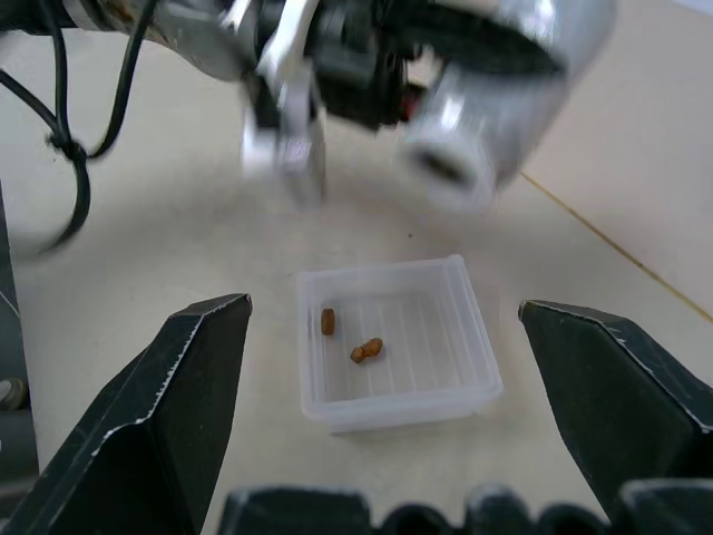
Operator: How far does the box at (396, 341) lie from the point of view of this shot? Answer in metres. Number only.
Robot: 0.288
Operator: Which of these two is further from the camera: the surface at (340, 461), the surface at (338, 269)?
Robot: surface at (338, 269)
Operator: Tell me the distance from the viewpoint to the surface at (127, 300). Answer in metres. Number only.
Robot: 0.318
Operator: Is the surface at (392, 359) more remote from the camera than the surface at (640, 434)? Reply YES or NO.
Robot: YES
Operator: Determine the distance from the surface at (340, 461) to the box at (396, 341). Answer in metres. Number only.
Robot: 0.082
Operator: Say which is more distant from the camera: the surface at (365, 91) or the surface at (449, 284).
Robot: surface at (449, 284)
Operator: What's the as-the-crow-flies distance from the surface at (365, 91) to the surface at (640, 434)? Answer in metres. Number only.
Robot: 0.174
